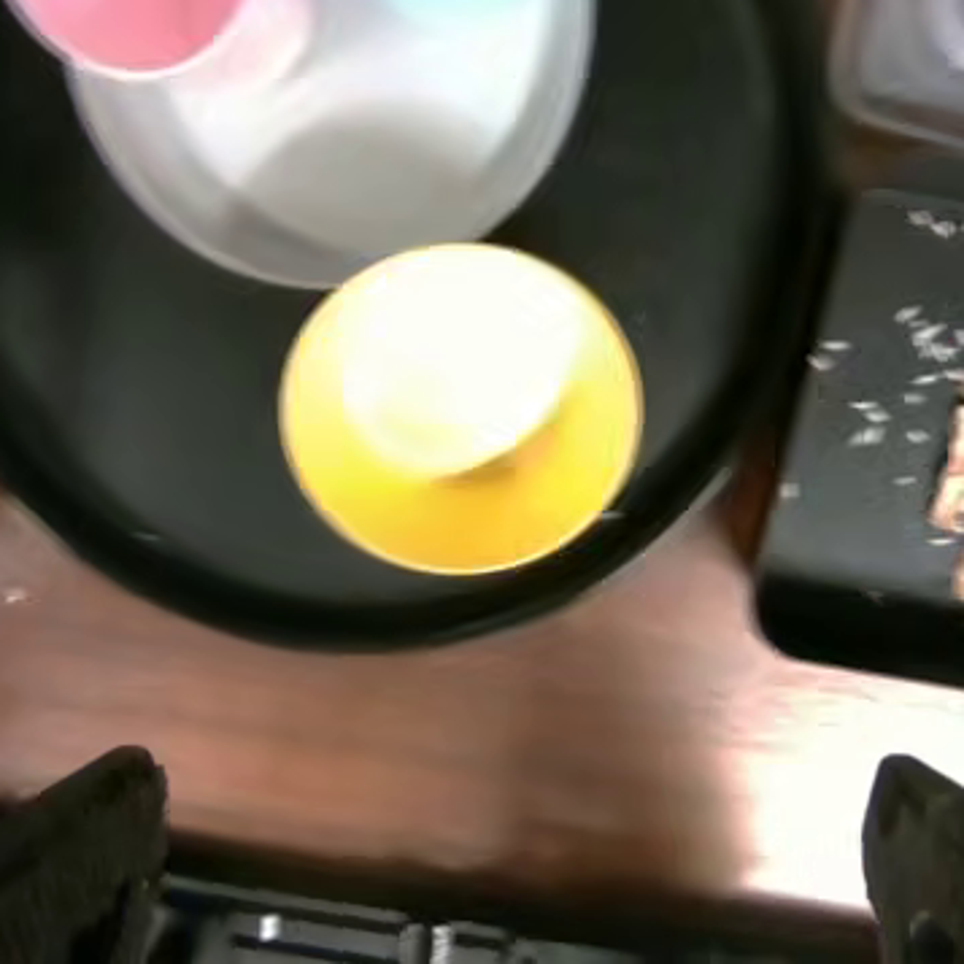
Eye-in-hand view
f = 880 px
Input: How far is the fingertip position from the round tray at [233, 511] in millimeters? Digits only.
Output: 300
